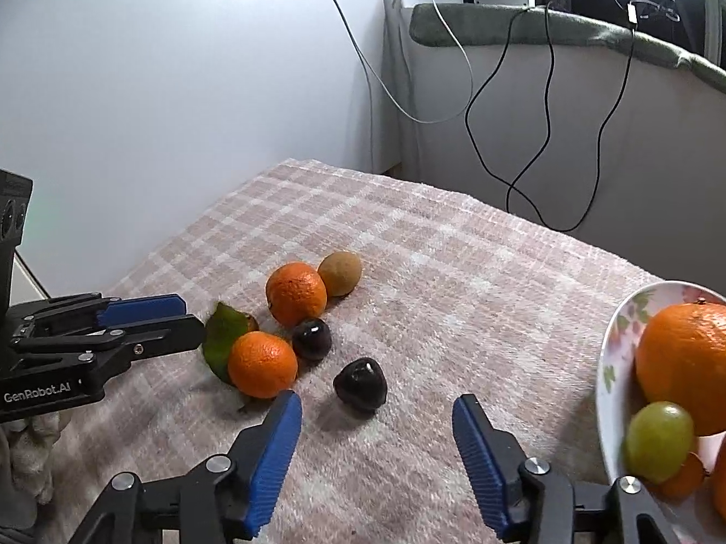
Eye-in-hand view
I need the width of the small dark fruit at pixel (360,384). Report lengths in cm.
About 2.4cm.
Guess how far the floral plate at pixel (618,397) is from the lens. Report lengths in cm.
About 12.0cm.
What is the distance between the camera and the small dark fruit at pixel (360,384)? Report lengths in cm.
About 15.3cm.
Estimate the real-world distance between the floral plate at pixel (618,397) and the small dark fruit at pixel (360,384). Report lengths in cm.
About 12.2cm.
